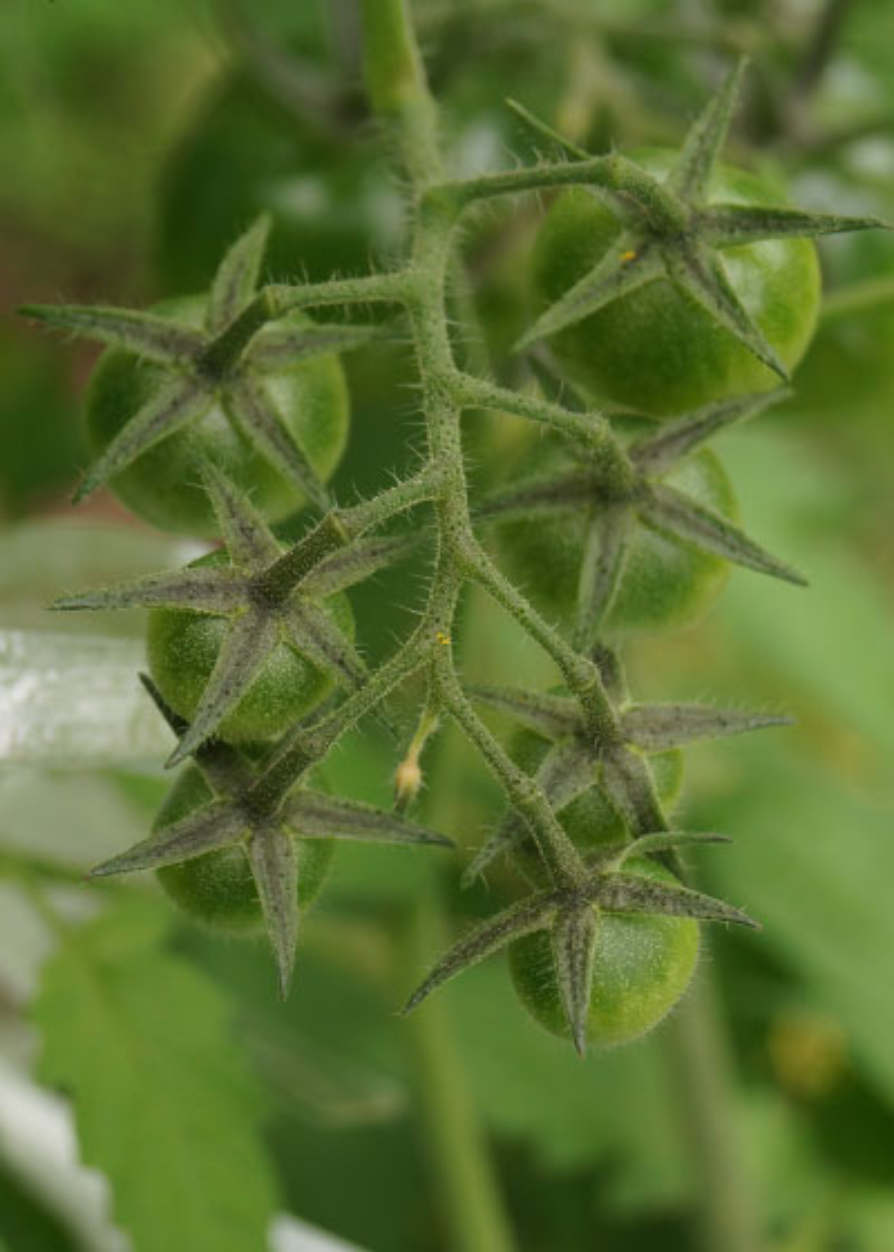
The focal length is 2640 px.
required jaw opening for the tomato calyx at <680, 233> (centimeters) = 2.4
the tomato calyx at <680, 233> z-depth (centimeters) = 16.6
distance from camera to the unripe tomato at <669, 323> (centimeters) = 17.3
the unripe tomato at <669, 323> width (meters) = 0.018
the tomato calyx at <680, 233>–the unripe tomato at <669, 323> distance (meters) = 0.008
